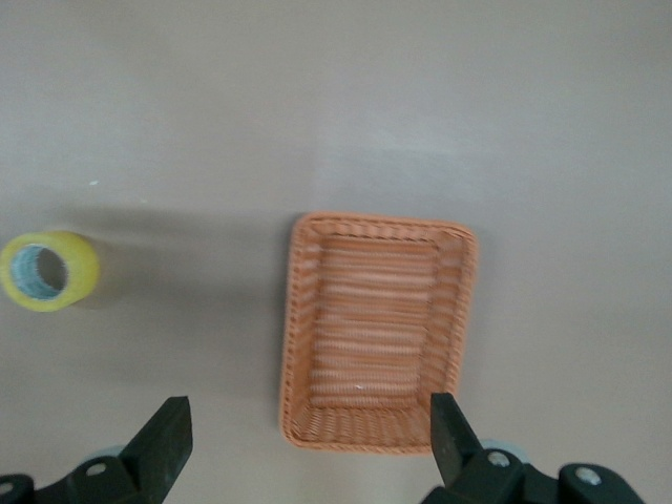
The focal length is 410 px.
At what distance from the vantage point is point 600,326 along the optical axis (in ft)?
2.015

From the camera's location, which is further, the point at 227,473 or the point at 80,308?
the point at 227,473

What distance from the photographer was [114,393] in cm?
62.0

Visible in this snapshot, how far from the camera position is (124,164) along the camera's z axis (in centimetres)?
56.8

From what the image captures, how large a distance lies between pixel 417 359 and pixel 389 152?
311 mm

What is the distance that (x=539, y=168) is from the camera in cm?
57.6

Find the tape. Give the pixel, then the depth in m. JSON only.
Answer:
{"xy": [74, 276], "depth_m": 0.549}

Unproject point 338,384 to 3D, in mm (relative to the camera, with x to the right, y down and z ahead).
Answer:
(0, 202, 626)

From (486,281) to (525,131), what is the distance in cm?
22.0

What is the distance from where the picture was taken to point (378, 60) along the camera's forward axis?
55.0 centimetres

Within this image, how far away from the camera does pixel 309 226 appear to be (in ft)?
1.783

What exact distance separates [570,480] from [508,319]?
0.557 metres

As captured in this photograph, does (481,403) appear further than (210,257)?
Yes

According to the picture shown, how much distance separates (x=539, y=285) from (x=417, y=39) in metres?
0.392

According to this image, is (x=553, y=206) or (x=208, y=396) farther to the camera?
(x=208, y=396)

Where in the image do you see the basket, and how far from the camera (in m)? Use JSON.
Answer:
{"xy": [377, 223], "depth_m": 0.541}

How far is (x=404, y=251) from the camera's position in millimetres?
590

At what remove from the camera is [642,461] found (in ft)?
2.137

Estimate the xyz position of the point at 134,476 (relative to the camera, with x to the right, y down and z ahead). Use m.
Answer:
(-0.056, 0.061, 0.110)
